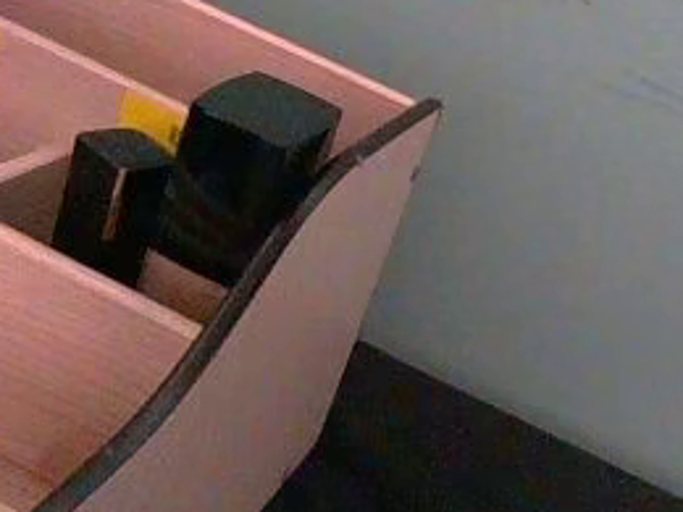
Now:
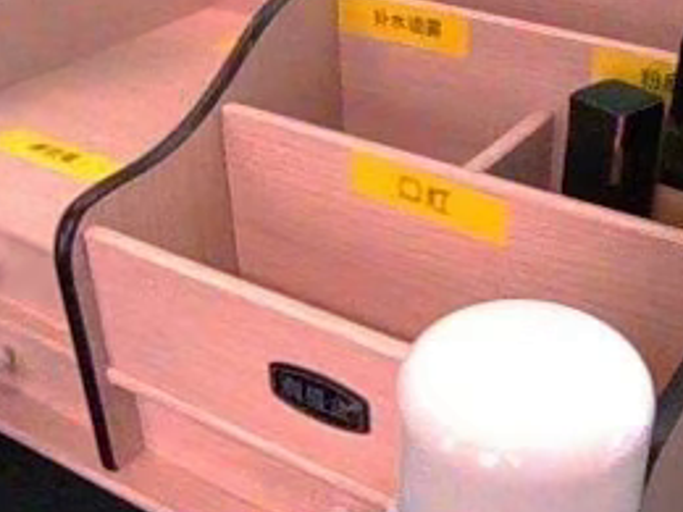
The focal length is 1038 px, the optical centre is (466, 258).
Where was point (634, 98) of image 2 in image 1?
[146, 153]
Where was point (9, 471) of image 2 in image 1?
out of view
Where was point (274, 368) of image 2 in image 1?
out of view
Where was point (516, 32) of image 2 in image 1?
[47, 55]
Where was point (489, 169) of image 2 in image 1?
out of view
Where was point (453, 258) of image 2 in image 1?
out of view
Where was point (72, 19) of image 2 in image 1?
out of view
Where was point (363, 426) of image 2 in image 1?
out of view
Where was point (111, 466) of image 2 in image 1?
out of view
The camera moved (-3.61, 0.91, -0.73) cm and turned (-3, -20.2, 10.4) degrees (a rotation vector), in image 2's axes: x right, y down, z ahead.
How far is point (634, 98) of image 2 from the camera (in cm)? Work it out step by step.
Match in image 1: (146, 153)
Lens distortion: small
Corrected for the turn = (146, 153) rotated by (3, 20.2, -10.4) degrees = (501, 128)
Disparity in x = 501 - 634 = -133 px
Pixels from centre = 501 - 466 = 35 px
Depth = (focal length * move right - pixels from centre * move ahead) / disparity = (1038 * (-3.61) - 35 * (-0.73)) / (-133) = (-3747.18 - (-25.55)) / (-133) = -3721.63 / (-133) = 28.0 cm
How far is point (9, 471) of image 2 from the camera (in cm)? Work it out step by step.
Match in image 1: out of view, so can't triangulate
Depth by eye ≈ 32.4 cm
